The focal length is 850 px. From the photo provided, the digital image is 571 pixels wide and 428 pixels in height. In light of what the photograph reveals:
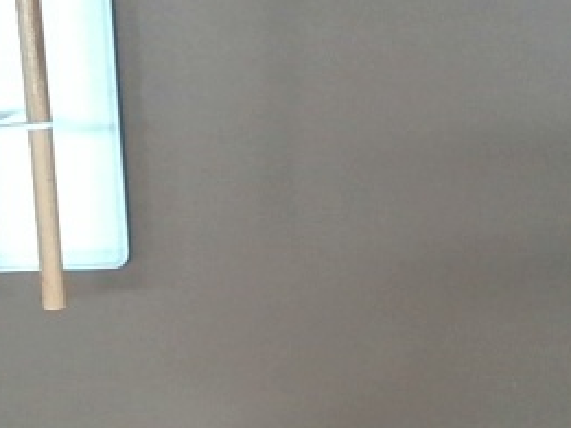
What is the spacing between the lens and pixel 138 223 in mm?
646

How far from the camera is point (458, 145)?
2.083 feet

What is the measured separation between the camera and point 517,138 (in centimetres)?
63.4

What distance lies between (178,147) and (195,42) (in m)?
0.078

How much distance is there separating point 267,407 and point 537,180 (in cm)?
27.6

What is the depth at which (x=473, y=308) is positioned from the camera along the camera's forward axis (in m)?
0.661

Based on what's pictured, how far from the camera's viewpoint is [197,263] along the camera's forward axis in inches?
25.67

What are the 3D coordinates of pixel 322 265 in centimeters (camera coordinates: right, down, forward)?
(2.9, 4.0, 65.3)

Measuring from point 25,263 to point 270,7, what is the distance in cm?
26.1

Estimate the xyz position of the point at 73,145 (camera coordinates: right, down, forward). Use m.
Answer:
(-0.153, -0.050, 0.622)

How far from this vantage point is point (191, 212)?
645 millimetres

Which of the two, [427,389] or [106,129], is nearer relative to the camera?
[106,129]

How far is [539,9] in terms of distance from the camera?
2.018 feet

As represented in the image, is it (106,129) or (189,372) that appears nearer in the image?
(106,129)

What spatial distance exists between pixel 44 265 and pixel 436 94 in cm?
30.2

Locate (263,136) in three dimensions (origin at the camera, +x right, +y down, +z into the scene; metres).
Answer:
(-0.016, -0.057, 0.633)

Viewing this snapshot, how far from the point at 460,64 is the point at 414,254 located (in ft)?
0.485

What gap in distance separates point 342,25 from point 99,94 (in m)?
0.182

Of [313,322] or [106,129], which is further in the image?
[313,322]

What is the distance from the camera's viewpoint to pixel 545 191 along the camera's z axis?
64.2 cm

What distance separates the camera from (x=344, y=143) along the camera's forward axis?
634 mm
